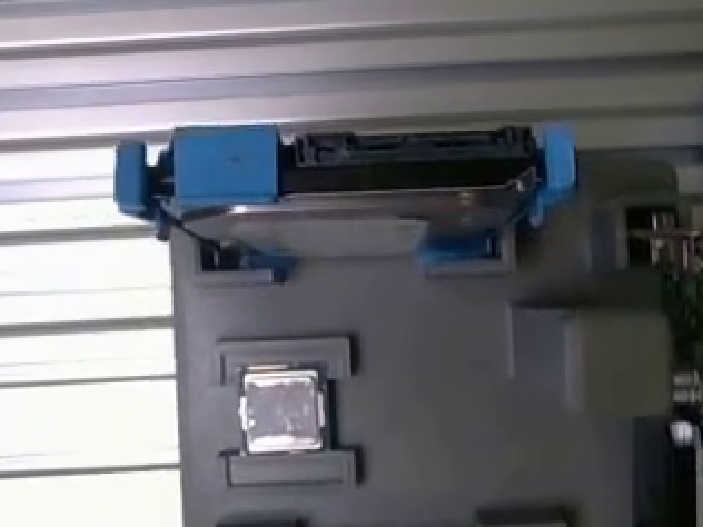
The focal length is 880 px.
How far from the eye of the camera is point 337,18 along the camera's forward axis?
15.11 inches

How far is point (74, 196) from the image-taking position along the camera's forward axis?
382 mm

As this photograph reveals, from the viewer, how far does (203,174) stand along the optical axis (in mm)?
221

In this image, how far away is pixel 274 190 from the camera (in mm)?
221

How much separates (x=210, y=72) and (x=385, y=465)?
18.4cm

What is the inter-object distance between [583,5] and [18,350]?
0.937ft

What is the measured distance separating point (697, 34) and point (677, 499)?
0.203 m

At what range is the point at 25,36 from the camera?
385 millimetres

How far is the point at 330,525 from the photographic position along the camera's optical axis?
36.5 centimetres

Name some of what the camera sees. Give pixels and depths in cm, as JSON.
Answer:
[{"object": "holder", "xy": [408, 436], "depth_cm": 36.7}, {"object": "small square silver processor", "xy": [285, 414], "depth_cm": 35.7}]

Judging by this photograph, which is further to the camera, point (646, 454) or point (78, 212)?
point (78, 212)

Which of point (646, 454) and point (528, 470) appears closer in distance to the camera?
point (646, 454)

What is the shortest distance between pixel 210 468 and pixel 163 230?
15.1cm

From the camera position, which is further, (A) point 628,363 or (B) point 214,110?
(B) point 214,110

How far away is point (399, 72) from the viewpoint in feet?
1.256

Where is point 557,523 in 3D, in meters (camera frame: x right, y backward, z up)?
(0.082, -0.345, -0.104)

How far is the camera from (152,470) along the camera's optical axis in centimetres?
37.6

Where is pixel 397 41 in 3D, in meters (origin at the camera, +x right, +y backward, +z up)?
(0.020, -0.383, 0.095)
